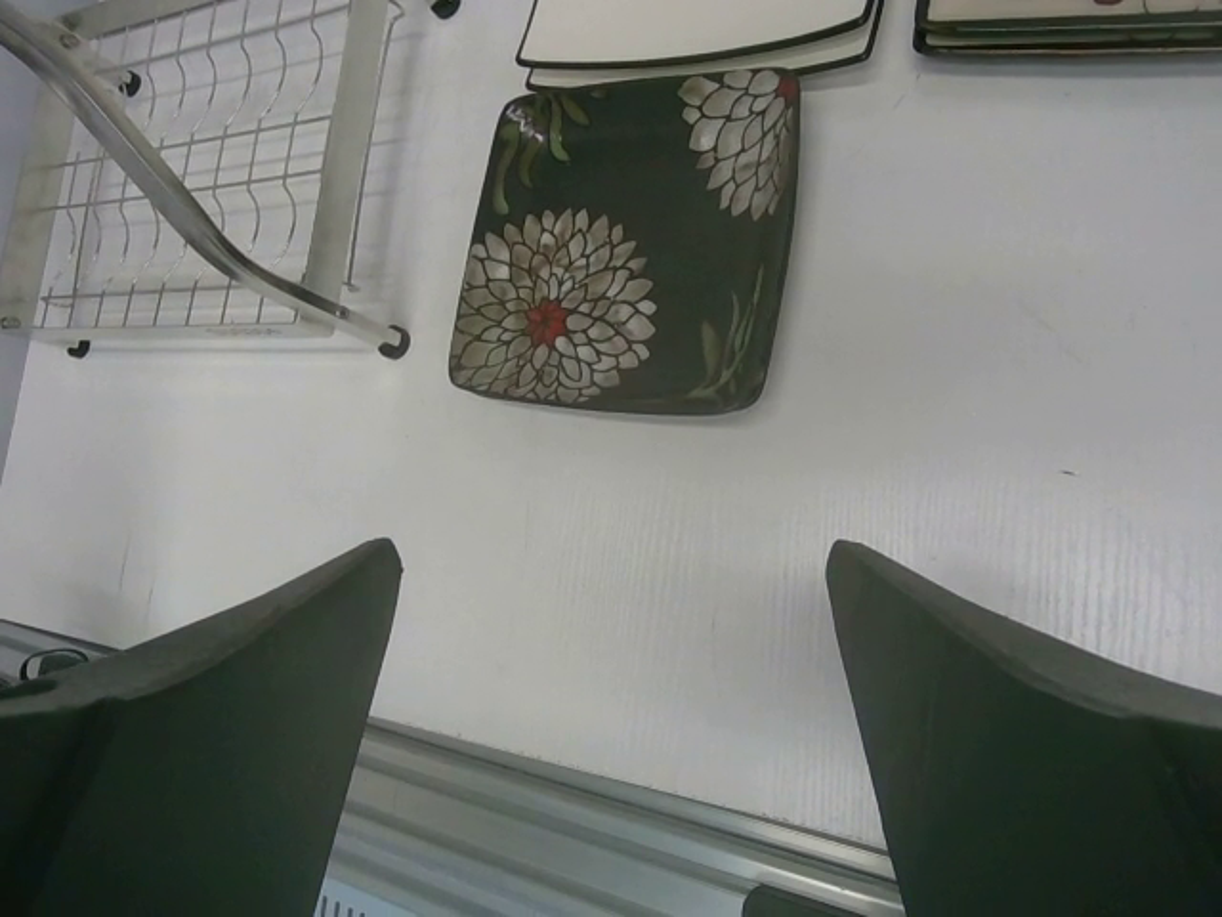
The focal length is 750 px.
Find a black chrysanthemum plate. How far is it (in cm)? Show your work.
Pixel: (625, 281)
Edge pixels: (607, 409), (646, 80)
Apparent size = sqrt((646 - 607)**2 + (409 - 80)**2) = 331 px
Physical size ~ 19.4 cm
Distance from the camera = focal length * physical size / apparent size = 750 * 19.4 / 331 = 44.0 cm
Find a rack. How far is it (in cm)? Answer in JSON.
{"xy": [188, 209], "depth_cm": 36.9}
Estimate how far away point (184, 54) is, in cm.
65.2
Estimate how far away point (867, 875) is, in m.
0.350
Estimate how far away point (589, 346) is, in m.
0.433
